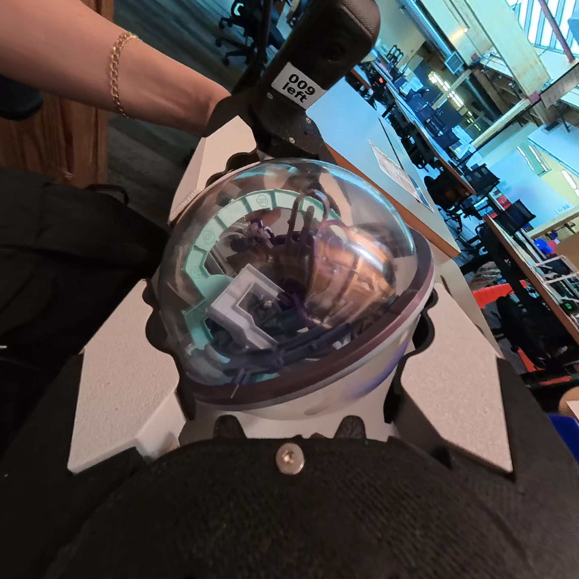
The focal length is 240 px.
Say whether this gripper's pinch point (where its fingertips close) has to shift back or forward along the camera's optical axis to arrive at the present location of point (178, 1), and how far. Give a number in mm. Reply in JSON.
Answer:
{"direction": "forward", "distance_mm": 2545}

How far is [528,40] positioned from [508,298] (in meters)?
5.664

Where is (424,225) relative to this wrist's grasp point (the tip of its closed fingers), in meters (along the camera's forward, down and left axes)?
(0.565, -0.176, -0.398)

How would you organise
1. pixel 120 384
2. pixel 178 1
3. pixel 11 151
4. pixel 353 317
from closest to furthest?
pixel 120 384
pixel 353 317
pixel 11 151
pixel 178 1

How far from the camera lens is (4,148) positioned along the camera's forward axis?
58.7cm

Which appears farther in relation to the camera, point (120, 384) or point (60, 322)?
point (60, 322)

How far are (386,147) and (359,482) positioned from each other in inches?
48.01

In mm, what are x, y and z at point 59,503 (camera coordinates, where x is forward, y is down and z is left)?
(46, 41, 44)

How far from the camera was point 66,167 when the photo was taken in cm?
62.0

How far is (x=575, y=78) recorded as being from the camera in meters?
2.217

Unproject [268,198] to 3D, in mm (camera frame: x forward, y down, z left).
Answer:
(119, -45, 10)

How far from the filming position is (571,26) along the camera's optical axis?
3.410 metres

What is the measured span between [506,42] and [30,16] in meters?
7.507

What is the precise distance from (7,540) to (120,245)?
0.286 meters

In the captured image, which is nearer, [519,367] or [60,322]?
[60,322]

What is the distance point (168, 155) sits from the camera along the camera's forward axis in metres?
1.377

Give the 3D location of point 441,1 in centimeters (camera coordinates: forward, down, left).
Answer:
(453.1, -536.3, -283.2)

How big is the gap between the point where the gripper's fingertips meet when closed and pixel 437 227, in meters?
0.818

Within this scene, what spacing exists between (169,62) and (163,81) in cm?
1.9

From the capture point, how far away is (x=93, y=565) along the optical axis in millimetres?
37

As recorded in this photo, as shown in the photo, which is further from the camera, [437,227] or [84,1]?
[437,227]

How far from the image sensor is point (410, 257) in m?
0.111

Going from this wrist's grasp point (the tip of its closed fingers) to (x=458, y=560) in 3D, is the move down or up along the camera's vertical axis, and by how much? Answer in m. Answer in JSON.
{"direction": "down", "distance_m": 0.057}

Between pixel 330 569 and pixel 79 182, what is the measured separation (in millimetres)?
943

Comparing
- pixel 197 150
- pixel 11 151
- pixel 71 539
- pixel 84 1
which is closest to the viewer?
pixel 71 539

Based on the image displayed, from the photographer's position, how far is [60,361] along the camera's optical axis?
21.7cm

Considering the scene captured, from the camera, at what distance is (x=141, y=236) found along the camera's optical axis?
303 mm
